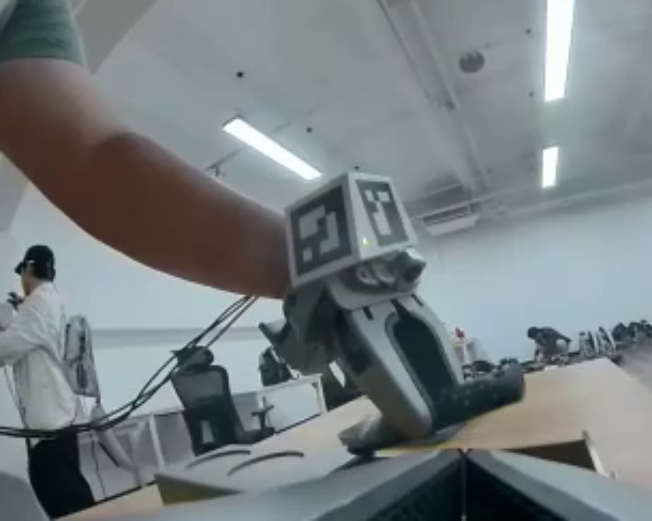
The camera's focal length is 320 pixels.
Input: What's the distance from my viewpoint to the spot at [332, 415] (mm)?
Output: About 890mm.
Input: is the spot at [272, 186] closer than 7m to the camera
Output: Yes.
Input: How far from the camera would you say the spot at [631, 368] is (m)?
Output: About 2.346m.
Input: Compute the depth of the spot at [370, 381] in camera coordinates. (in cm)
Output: About 21.0cm.
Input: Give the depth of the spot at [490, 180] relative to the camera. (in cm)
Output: About 497.2cm.
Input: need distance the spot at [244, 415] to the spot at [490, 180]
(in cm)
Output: About 493.7cm.
